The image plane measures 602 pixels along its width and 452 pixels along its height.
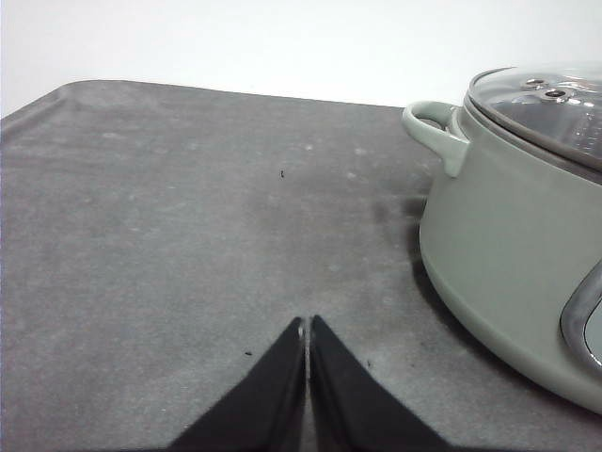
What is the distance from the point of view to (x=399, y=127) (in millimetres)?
634

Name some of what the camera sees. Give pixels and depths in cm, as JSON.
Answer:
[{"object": "steamer", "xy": [508, 226], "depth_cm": 22.1}]

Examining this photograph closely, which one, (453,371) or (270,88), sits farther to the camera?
(270,88)

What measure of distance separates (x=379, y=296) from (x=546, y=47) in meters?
0.594

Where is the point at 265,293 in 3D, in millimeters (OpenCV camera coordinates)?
(-34, 49, 304)

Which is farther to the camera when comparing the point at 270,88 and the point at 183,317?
the point at 270,88

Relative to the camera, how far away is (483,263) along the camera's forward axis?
0.786 ft

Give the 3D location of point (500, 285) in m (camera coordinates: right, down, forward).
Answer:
(0.101, 0.033, 0.232)

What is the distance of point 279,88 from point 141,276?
0.486 meters

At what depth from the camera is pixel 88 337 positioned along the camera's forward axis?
10.14 inches

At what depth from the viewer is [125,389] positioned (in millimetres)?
231

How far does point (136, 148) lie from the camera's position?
488 mm

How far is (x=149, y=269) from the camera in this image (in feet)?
1.033

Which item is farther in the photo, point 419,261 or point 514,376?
point 419,261

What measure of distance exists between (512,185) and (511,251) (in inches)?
1.34

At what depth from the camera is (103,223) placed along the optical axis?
35.8cm

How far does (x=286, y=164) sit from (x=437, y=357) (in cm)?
29.0

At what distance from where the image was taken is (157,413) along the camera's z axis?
221 millimetres
